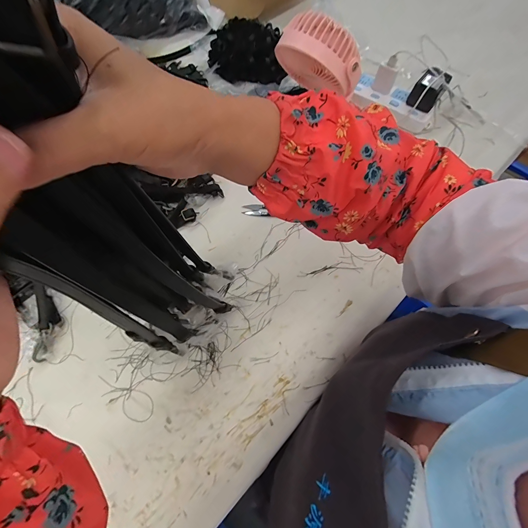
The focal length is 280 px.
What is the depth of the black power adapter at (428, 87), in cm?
52.2
